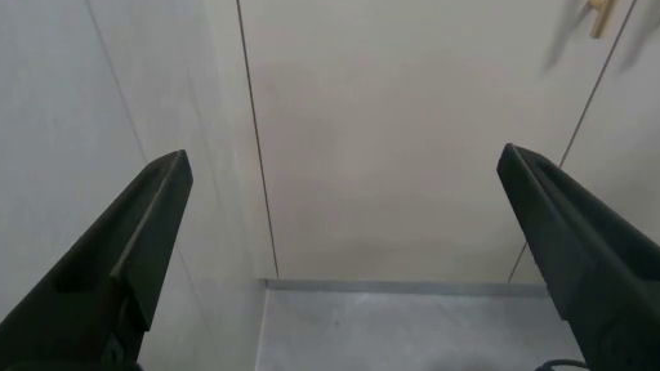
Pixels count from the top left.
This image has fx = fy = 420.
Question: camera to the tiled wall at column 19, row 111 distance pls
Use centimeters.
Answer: 17.4

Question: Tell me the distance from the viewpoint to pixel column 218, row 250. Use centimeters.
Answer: 47.3

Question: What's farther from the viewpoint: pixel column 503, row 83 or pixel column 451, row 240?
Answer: pixel column 451, row 240

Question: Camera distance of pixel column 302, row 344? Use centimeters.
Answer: 77.0

